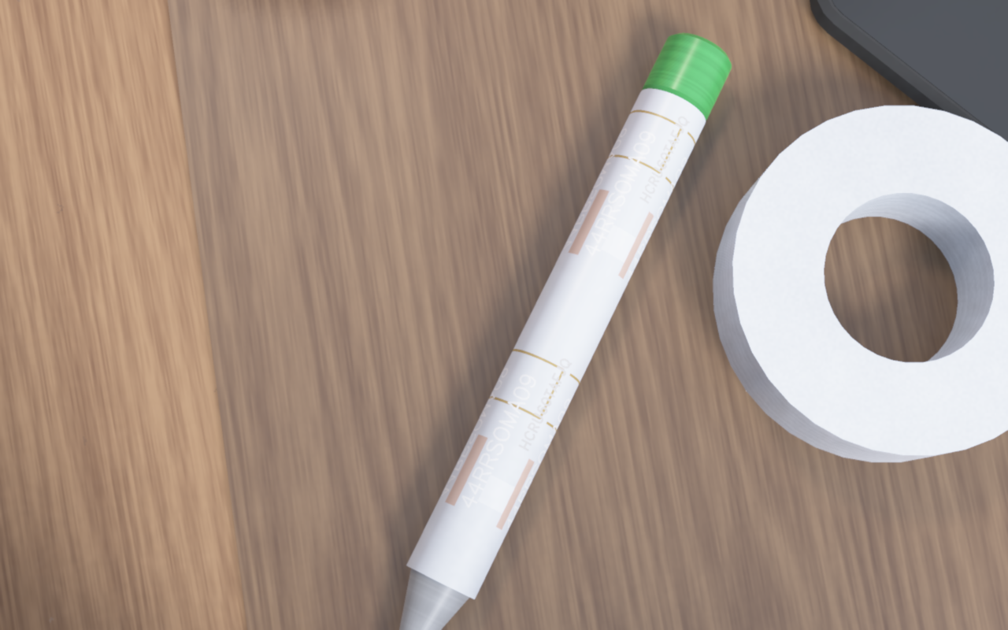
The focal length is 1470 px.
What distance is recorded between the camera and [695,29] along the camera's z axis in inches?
11.67

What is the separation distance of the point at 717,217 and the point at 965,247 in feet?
0.155

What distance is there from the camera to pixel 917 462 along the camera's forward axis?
28.4 cm

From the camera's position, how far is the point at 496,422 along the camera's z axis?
268mm

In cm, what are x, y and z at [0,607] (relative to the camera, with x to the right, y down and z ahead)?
(-9.3, 5.4, 27.2)

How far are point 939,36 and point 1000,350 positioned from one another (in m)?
0.065

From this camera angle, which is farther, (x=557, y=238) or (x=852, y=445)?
(x=557, y=238)

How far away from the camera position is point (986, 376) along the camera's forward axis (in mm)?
268

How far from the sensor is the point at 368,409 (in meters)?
0.280

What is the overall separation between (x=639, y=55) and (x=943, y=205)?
67 millimetres

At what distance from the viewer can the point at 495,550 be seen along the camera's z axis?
26.8cm

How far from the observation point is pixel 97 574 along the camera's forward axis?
274 millimetres

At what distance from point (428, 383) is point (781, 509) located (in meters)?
0.072

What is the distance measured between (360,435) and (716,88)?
0.313ft

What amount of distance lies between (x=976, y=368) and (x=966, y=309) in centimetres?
1.9

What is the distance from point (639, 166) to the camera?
0.277 meters

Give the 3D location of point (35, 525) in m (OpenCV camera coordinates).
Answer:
(-0.088, 0.039, 0.275)

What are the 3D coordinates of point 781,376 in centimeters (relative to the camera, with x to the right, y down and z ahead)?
(5.0, 1.1, 26.6)

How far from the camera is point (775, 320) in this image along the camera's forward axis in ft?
0.879
